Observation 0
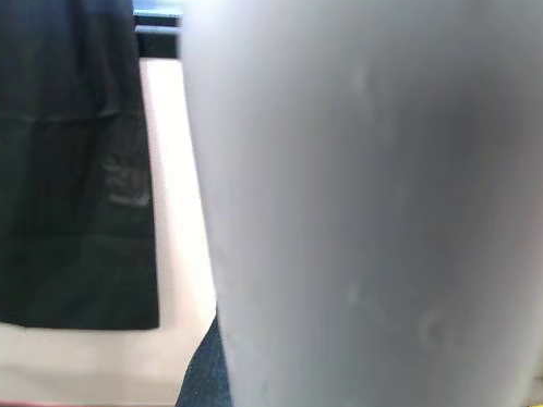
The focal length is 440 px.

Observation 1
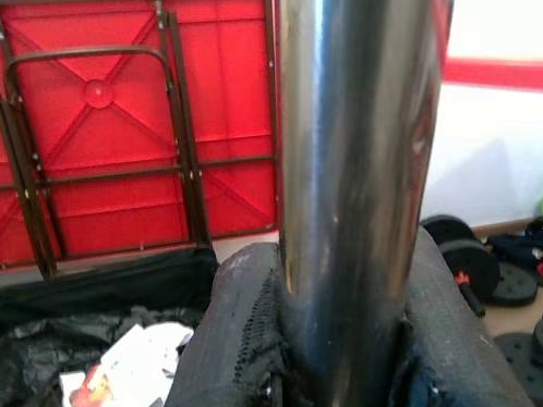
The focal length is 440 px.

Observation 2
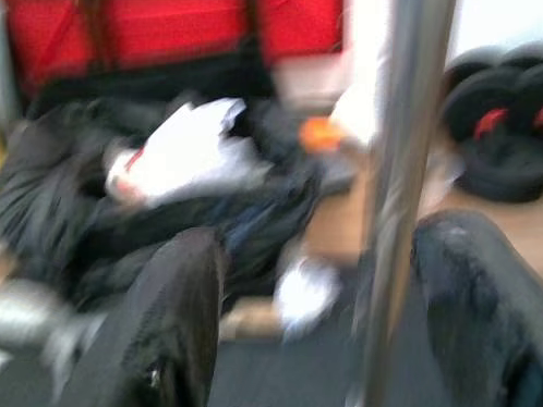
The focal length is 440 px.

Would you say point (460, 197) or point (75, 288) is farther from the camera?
Point (460, 197).
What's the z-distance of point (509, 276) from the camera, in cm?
6.9 cm.
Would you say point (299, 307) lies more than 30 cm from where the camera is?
Yes.
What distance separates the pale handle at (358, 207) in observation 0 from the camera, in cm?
4.2 cm.
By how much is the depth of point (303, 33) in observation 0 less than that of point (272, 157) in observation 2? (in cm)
71.9 cm.
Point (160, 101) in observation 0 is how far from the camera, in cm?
60.9 cm.
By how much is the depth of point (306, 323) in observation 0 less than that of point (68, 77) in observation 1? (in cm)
98.2 cm.
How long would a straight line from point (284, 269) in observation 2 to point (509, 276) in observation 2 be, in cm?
67.1 cm.
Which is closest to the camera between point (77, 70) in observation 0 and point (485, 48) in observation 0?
Point (485, 48) in observation 0.
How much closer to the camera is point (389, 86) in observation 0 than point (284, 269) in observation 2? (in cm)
69.5 cm.
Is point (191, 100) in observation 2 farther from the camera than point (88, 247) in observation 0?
Yes.
